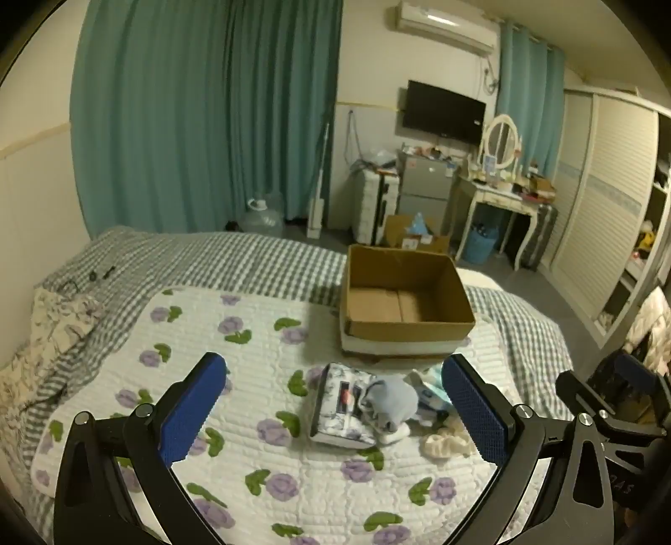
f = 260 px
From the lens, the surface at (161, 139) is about 103.5cm away.
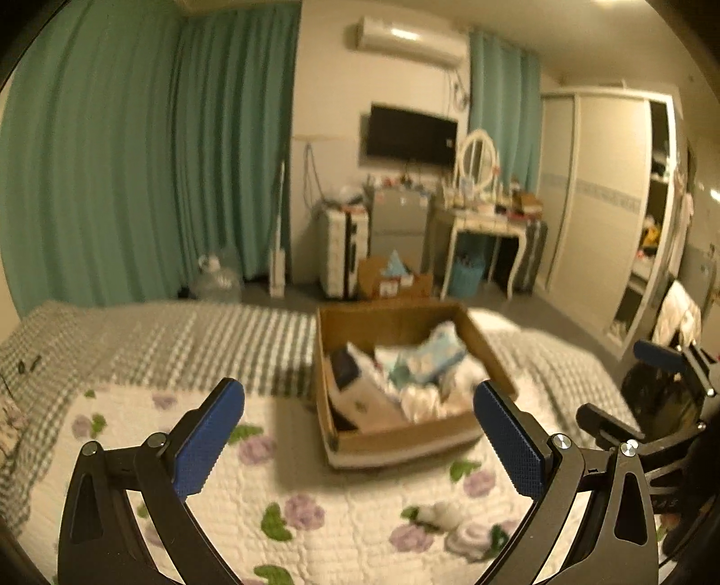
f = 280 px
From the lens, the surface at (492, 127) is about 185.1cm away.
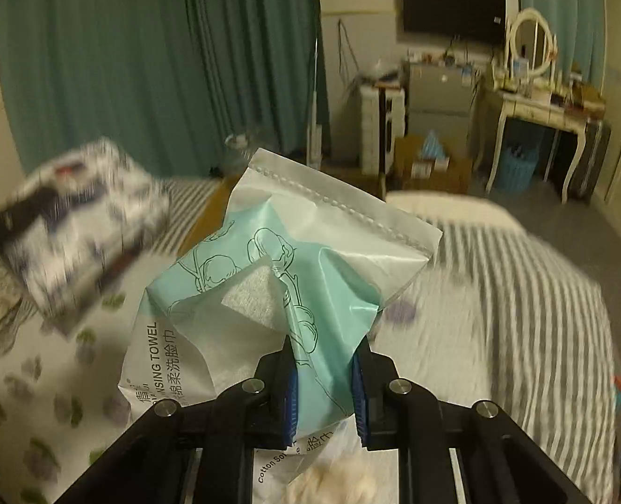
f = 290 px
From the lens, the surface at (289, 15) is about 154.1cm away.
